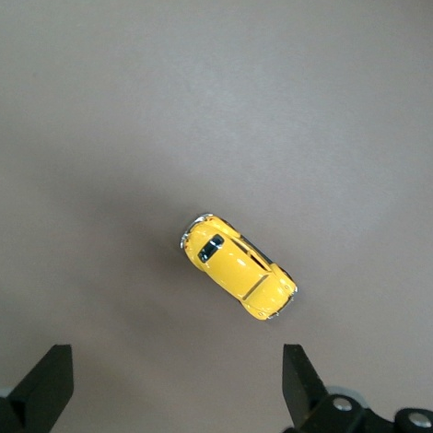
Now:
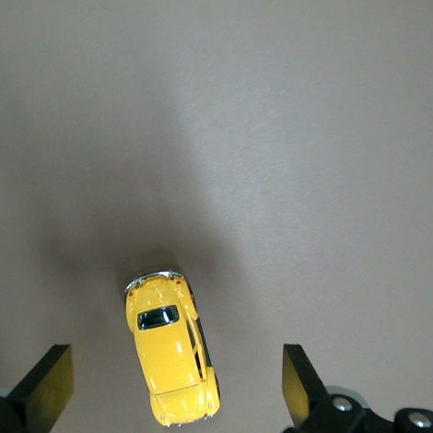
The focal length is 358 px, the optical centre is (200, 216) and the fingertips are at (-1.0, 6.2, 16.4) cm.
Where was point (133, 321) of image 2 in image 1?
[197, 261]
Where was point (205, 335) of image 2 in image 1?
[255, 244]
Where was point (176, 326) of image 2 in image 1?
[225, 246]
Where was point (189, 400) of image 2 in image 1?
[271, 293]
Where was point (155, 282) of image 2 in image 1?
[196, 229]
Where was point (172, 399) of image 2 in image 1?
[259, 298]
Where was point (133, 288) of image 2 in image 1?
[185, 243]
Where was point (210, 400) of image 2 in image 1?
[285, 283]
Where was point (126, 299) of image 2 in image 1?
[185, 252]
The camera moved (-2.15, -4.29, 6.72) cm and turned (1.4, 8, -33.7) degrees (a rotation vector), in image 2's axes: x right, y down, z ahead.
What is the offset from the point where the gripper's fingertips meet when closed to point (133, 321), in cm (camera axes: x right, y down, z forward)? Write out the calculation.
Same point in image 1: (197, 261)
Lens distortion: small
Corrected for the turn = (197, 261) rotated by (-1.4, -8, 33.7) degrees = (122, 246)
Shift in y = 246 - 321 = -75 px
Pixels from centre = 246 - 216 = 30 px
Depth = (focal length * move down - pixels from centre * move ahead) / shift = (358 * (-4.29) - 30 * 6.72) / (-75) = (-1535.82 - 201.6) / (-75) = -1737.42 / (-75) = 23.2 cm
Right of the camera = (x - centre x) * depth / focal length = (133 - 200) * 23.2 / 358 = -4.3 cm
Down from the camera = (y - centre y) * depth / focal length = (321 - 216) * 23.2 / 358 = 6.8 cm
From the fingertips = (right, down, depth) - fingertips = (-4.3, 6.8, 23.2) - (-1.0, 6.2, 16.4) = (-3.3, 0.6, 6.8) cm
Would closing now pinch that exact spot? no
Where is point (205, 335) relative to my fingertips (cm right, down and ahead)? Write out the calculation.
Same point in image 1: (255, 244)
Lens distortion: small
Corrected for the turn = (255, 244) rotated by (-1.4, -8, 33.7) degrees = (180, 264)
Shift in y = 264 - 335 = -71 px
Pixels from centre = 264 - 216 = 48 px
Depth = (focal length * move down - pixels from centre * move ahead) / shift = (358 * (-4.29) - 48 * 6.72) / (-71) = (-1535.82 - 322.56) / (-71) = -1858.38 / (-71) = 26.2 cm
Right of the camera = (x - centre x) * depth / focal length = (205 - 200) * 26.2 / 358 = 0.4 cm
Down from the camera = (y - centre y) * depth / focal length = (335 - 216) * 26.2 / 358 = 8.7 cm
From the fingertips = (right, down, depth) - fingertips = (0.4, 8.7, 26.2) - (-1.0, 6.2, 16.4) = (1.4, 2.5, 9.8) cm
Would closing now pinch that exact spot? no
